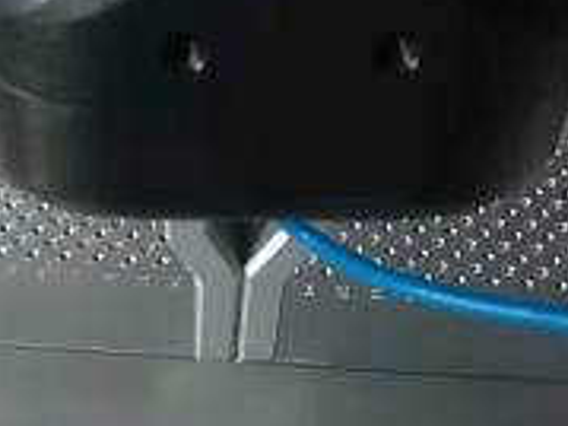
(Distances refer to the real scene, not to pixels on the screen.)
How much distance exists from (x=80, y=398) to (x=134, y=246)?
0.382ft

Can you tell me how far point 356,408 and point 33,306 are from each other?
0.19 metres

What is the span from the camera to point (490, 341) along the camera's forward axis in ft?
1.86

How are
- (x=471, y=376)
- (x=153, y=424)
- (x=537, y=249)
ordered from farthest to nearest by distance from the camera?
(x=537, y=249) > (x=471, y=376) > (x=153, y=424)

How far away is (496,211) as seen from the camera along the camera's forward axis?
25.42 inches

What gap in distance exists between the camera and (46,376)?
1.679 ft

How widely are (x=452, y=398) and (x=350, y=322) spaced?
0.234ft

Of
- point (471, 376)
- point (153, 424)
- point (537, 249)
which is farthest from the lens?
point (537, 249)

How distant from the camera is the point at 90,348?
529 millimetres

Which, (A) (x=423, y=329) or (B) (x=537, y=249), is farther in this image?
(B) (x=537, y=249)

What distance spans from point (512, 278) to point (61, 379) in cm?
27.8

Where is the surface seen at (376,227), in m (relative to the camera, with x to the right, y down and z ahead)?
(0.058, 0.009, 0.625)

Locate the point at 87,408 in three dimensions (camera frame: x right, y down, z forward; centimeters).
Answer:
(-10.4, 10.4, 50.1)

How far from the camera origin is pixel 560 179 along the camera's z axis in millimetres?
673

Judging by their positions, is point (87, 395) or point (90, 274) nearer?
point (87, 395)

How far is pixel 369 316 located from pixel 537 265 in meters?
0.12

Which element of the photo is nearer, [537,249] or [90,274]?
[90,274]

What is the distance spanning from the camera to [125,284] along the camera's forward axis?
565mm

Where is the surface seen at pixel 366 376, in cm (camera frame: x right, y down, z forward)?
(4.6, 9.1, 53.8)

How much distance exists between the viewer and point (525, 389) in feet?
1.79

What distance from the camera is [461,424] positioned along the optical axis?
0.52m

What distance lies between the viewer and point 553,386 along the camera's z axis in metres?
0.55

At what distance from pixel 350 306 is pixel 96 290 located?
15.0 cm
